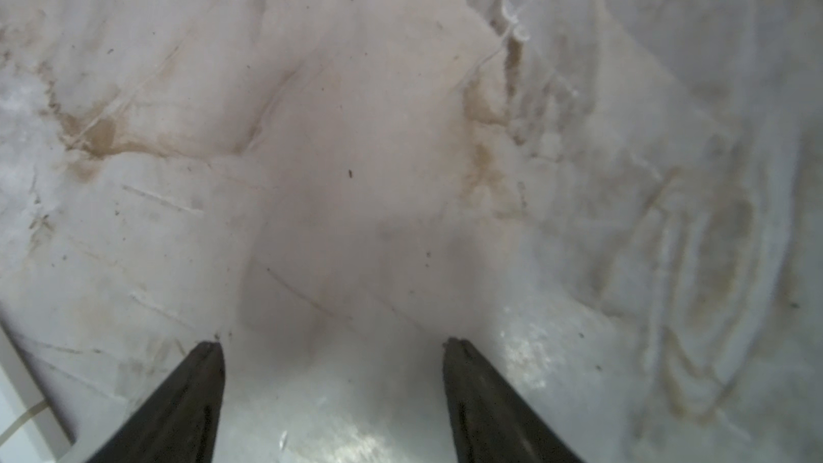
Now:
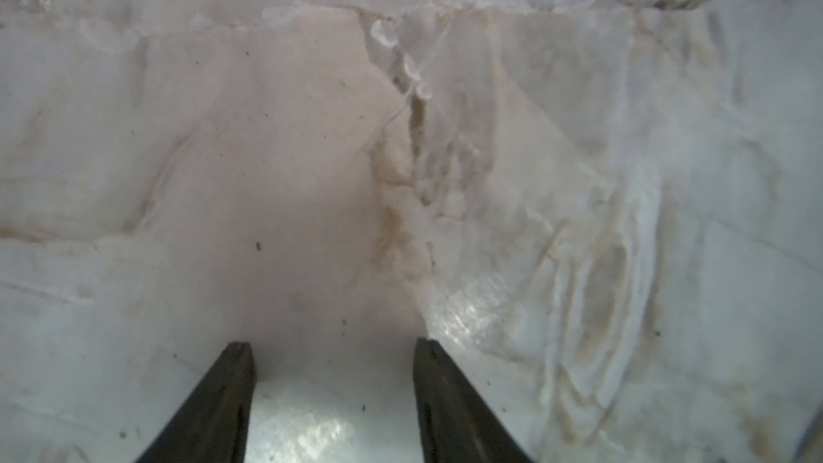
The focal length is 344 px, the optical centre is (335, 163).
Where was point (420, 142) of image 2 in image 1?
[515, 82]
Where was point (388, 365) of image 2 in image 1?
[471, 303]
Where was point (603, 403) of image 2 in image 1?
[721, 377]
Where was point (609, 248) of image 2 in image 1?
[730, 203]
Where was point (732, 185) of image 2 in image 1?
out of view
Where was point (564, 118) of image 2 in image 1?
[678, 62]
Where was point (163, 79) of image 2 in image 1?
[277, 21]
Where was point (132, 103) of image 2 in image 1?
[250, 42]
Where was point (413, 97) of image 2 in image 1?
[510, 38]
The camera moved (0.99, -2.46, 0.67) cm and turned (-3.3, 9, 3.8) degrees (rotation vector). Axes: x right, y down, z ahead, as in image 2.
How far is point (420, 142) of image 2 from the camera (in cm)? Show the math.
In image 1: (515, 82)
Lens distortion: small
Corrected for the turn = (515, 82) rotated by (3.3, -9, -3.8) degrees = (447, 57)
Disparity in y = 57 - 142 = -85 px
Pixels from centre = 57 - 163 = -106 px
Depth = (focal length × move down - pixels from centre × move ahead) / disparity = (344 × (-2.46) - (-106) × 0.67) / (-85) = (-846.24 - (-71.02)) / (-85) = -775.22 / (-85) = 9.1 cm
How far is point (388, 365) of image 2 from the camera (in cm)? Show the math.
In image 1: (471, 303)
Lens distortion: small, but non-square pixels can throw off triangulation
Depth ≈ 9.8 cm
